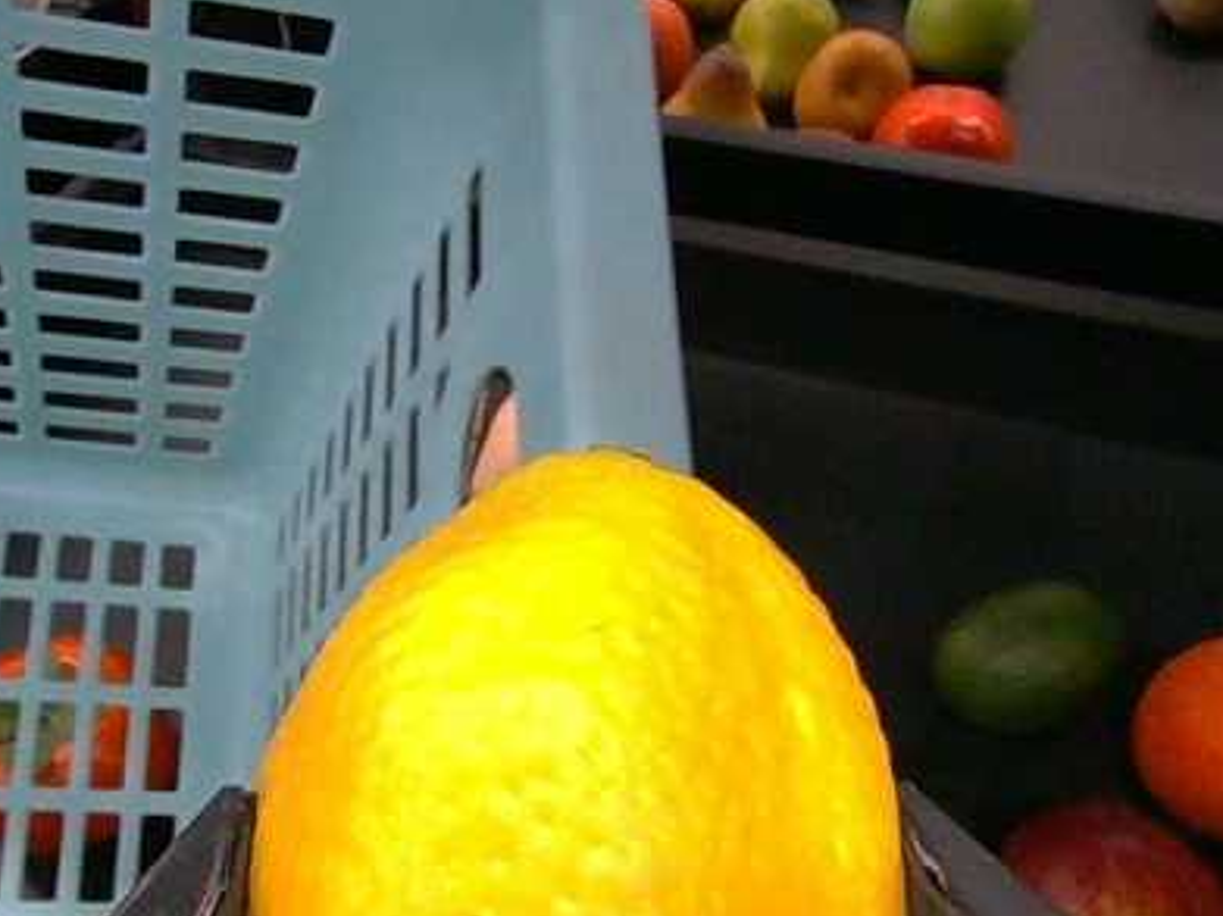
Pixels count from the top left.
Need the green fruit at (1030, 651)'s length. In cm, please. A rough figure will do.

It's about 8 cm long.

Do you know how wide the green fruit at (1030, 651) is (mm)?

54 mm or so.

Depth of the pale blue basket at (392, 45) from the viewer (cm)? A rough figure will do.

Depth: 21 cm.

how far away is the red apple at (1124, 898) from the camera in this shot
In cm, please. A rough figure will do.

The camera is 39 cm from the red apple at (1124, 898).

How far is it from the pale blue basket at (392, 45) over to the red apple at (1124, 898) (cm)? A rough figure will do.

I get 35 cm.

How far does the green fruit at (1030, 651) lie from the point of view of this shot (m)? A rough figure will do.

0.48 m or so.

